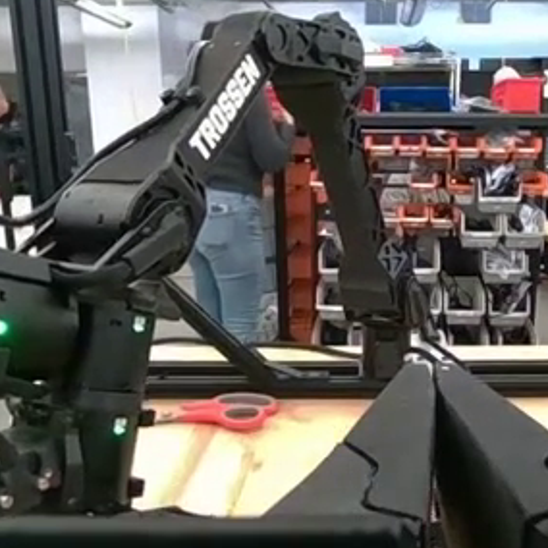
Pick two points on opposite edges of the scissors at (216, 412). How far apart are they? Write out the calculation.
Physical size ≈ 11.9 cm
Opposite edges: (166, 412), (276, 412)
Size in the image = 276 - 166 = 110 px
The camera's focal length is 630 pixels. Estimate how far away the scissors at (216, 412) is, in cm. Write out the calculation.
Depth = focal length × physical size / size in the image = 630 × 11.9 / 110 = 68.2 cm
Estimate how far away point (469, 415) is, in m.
0.081
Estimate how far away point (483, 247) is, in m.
2.206
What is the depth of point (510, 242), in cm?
218.7
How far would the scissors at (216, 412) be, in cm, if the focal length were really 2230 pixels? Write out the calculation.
Depth = focal length × physical size / size in the image = 2230 × 11.9 / 110 = 241.2 cm
